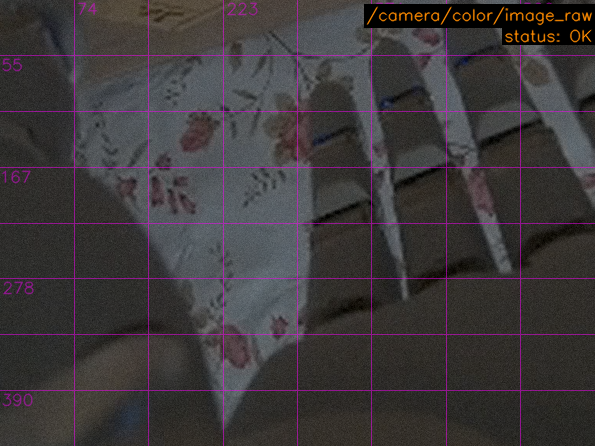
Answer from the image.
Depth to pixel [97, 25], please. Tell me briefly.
The depth of pixel [97, 25] is 54.8 cm.
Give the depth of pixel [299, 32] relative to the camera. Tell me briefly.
The range from the camera to pixel [299, 32] is 61.8 cm.
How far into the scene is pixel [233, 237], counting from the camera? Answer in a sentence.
From the viewpoint of this photo, pixel [233, 237] is 66.6 cm away.
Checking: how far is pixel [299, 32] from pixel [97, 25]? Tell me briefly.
The distance of pixel [299, 32] from pixel [97, 25] is about 17.4 cm.
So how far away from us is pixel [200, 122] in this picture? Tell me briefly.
The picture puts pixel [200, 122] at a depth of 67.9 cm.
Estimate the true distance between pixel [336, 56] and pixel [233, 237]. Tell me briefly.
distance from pixel [336, 56] to pixel [233, 237] is roughly 18.4 cm
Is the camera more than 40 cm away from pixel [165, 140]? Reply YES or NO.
YES
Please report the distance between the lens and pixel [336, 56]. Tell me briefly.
The z-distance from the camera to pixel [336, 56] is 60.2 cm.
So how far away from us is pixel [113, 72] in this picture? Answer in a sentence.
The distance from the camera to pixel [113, 72] comes out to 68.7 cm.
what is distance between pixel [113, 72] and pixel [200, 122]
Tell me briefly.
Pixel [113, 72] and pixel [200, 122] sit about 9.8 cm from each other.
